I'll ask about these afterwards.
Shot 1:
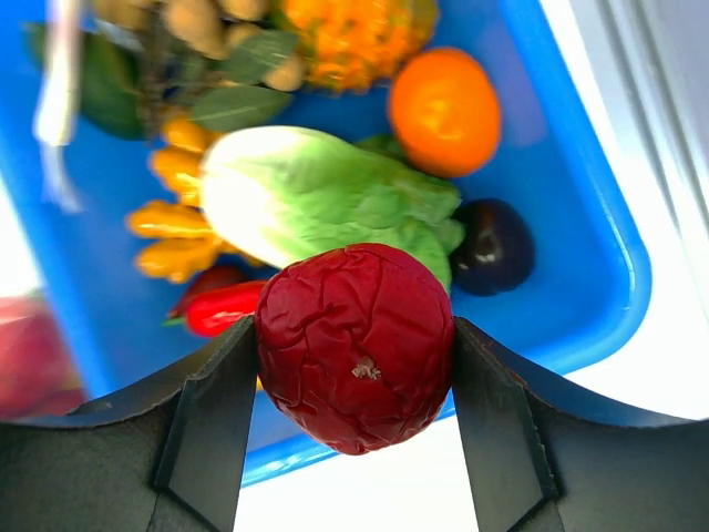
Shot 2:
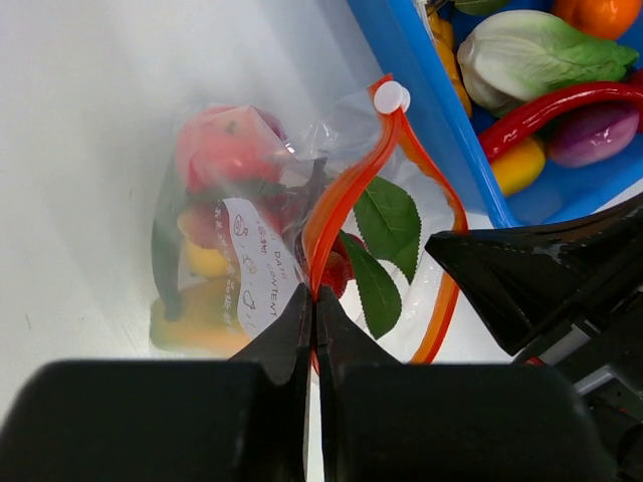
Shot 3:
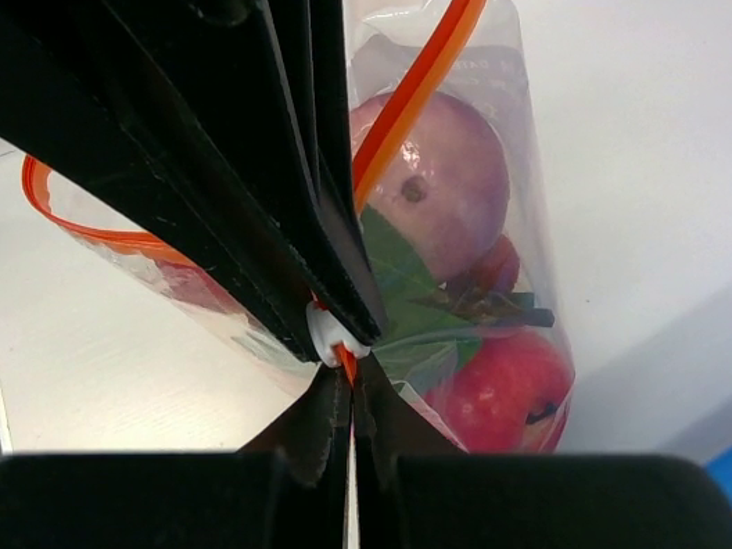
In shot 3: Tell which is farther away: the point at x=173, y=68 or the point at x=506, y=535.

The point at x=173, y=68

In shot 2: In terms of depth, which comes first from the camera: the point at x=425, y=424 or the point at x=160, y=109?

The point at x=425, y=424

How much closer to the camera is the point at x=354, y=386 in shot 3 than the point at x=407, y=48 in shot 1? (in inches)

5.9 in

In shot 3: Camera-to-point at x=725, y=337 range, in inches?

Roughly 13.9 in

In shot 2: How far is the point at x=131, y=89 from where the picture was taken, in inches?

Roughly 14.6 in

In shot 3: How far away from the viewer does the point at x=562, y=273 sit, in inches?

Roughly 15.0 in

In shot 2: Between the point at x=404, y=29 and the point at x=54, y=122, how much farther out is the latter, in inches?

Roughly 2.2 in

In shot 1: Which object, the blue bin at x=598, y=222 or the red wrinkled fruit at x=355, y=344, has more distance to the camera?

The blue bin

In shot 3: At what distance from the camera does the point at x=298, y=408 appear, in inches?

Roughly 3.9 in

